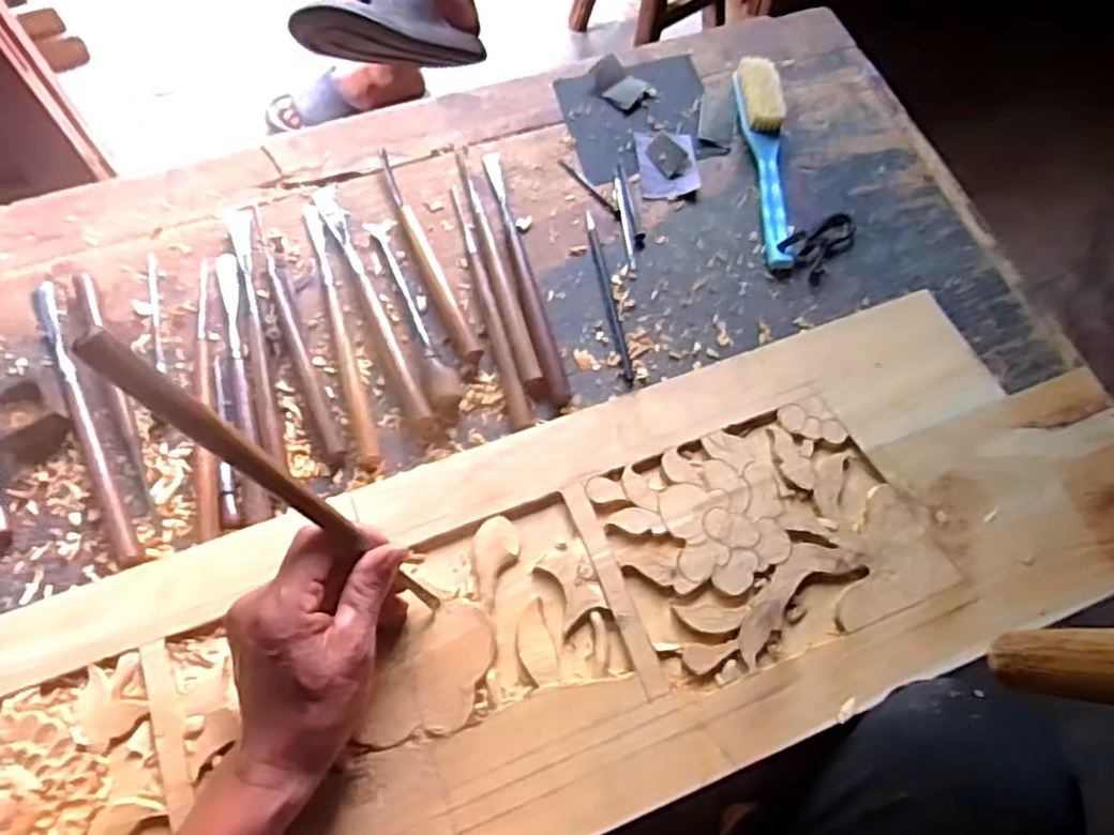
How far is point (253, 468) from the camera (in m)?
0.401
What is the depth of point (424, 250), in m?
0.639
